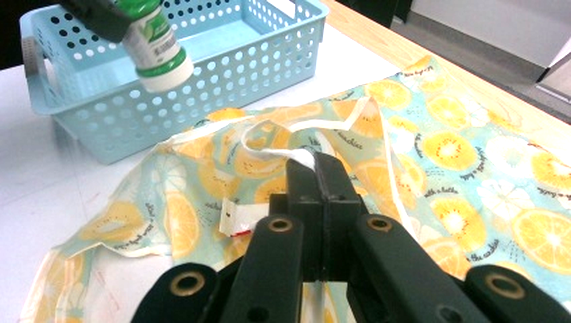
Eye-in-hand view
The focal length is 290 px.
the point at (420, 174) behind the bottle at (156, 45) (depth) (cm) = 8.6
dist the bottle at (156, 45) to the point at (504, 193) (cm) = 30.7
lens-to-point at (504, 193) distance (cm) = 26.1
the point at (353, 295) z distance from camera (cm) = 7.5
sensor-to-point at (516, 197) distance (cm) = 25.8
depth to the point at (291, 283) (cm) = 5.4
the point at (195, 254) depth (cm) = 22.7
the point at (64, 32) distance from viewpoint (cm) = 36.6
